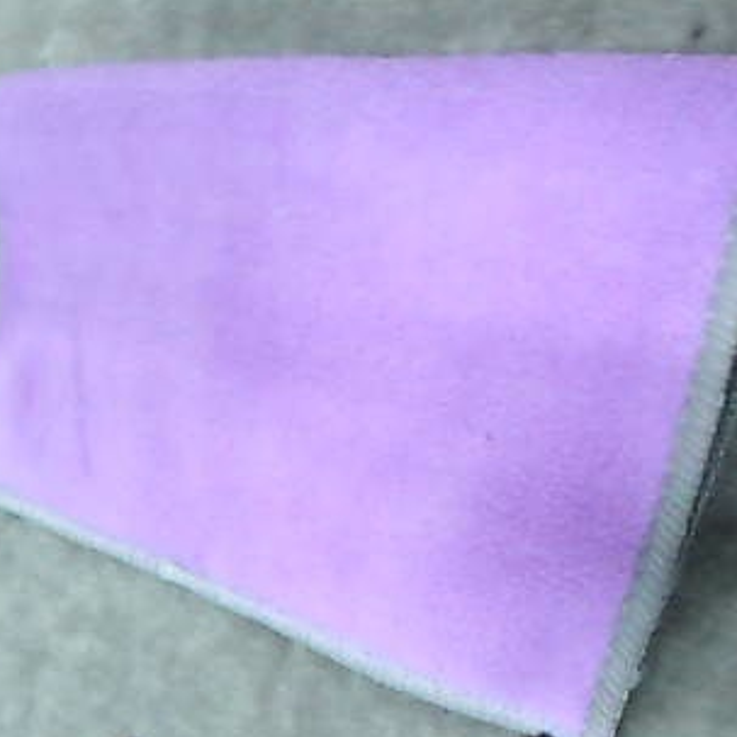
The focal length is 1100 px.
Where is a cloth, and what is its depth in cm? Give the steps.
Location: (373, 346)
Edges: (244, 610), (431, 60)
Apparent span = sqrt((431 - 244)^2 + (610 - 60)^2) = 581 px
Real span ≈ 13.0 cm
Distance from the camera = focal length * real span / apparent span = 1100 * 13.0 / 581 = 24.6 cm
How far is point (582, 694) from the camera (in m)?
0.20
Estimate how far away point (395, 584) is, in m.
0.23
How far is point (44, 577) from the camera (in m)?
0.32
